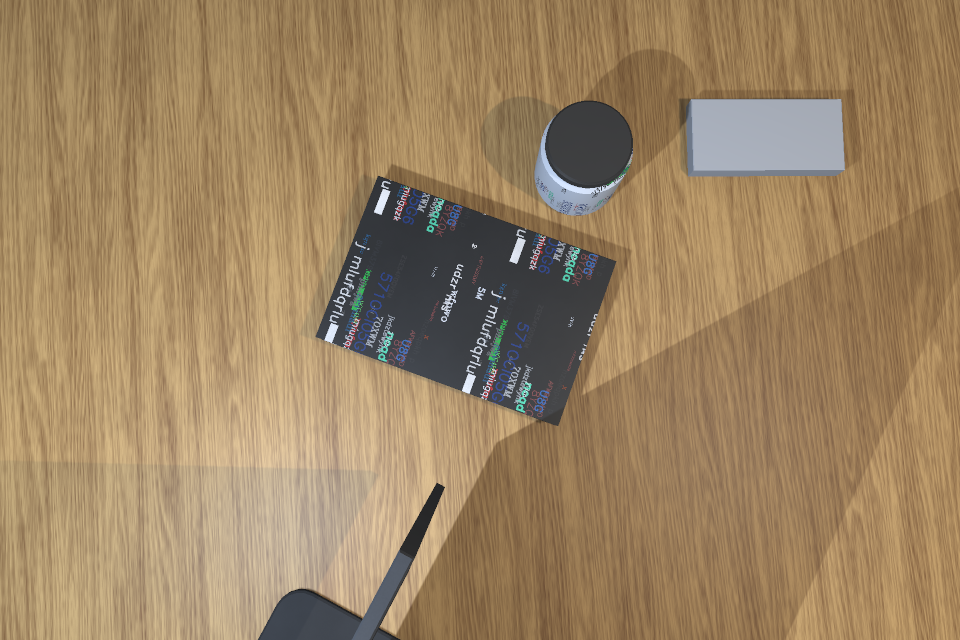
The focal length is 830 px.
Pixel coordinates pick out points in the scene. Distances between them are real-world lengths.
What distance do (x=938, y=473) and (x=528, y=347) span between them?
42.2 cm

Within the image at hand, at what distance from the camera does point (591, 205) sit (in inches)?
31.29

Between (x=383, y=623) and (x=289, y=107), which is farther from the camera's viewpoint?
(x=289, y=107)

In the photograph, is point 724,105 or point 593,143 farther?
point 724,105

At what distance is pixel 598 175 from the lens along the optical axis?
728mm

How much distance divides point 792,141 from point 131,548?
0.76m

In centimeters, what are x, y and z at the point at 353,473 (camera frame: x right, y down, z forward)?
(-12.4, 15.0, 81.1)

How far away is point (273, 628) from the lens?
2.580 ft

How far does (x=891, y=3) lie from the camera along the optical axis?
33.94 inches

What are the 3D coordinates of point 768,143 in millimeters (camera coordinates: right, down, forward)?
(287, -175, 823)

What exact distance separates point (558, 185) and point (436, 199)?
0.13 meters

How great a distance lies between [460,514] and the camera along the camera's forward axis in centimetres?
80.7

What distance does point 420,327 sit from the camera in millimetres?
795

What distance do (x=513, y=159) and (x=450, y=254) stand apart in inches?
4.94

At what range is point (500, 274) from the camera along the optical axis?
801 millimetres

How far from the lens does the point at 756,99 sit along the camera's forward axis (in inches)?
32.57

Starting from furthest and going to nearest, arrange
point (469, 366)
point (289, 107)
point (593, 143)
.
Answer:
1. point (289, 107)
2. point (469, 366)
3. point (593, 143)
